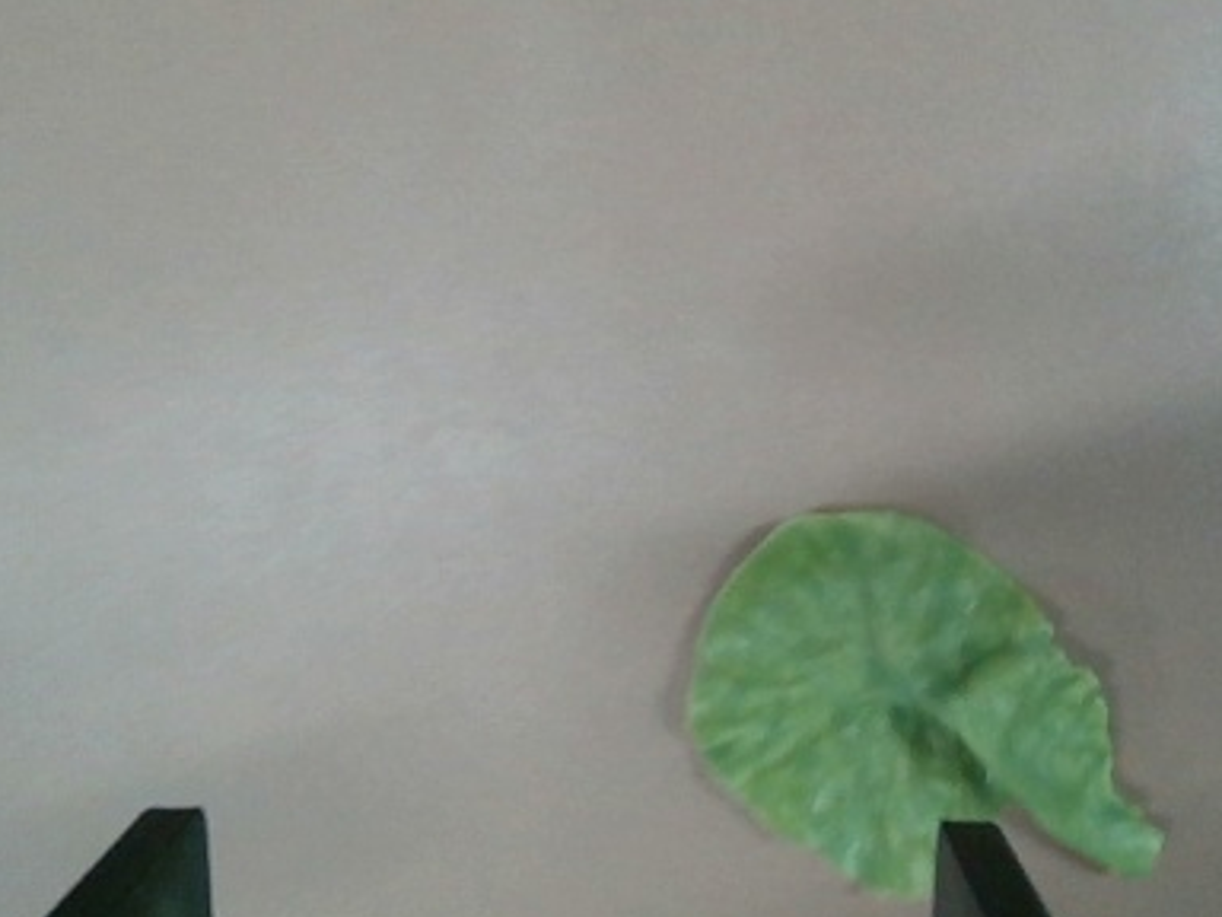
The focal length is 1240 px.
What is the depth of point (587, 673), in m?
0.377
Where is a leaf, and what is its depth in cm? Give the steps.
Position in the image: (886, 689)
Opposite edges: (813, 846), (1042, 617)
Size in pixels = sqrt((1042 - 813)^2 + (846 - 617)^2) = 324 px
Actual size: about 9.7 cm
Depth = focal length * actual size / size in pixels = 1240 * 9.7 / 324 = 37.1 cm
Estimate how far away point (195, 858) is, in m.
0.148
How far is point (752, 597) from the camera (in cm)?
36.7
